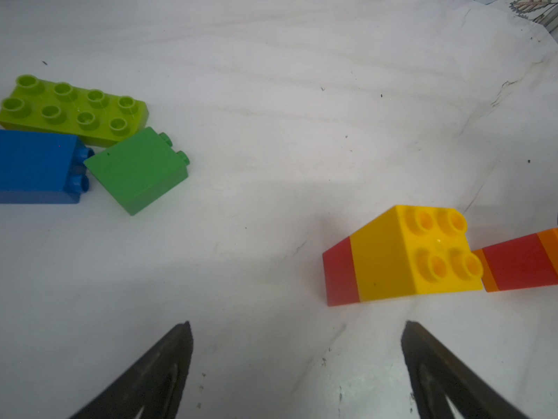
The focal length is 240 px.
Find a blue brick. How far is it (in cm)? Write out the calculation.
Pixel: (23, 168)
Edges: (27, 202), (32, 132)
Span in the image = sqrt((32 - 27)^2 + (202 - 132)^2) = 70 px
Actual span ≈ 3.3 cm
Distance = focal length * actual span / span in the image = 240 * 3.3 / 70 = 11.3 cm
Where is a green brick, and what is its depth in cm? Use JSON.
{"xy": [137, 168], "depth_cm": 12.8}
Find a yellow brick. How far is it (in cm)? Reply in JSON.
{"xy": [412, 255], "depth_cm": 8.5}
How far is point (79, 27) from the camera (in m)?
0.169
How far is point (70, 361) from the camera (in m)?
0.103
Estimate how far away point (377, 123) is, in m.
0.226
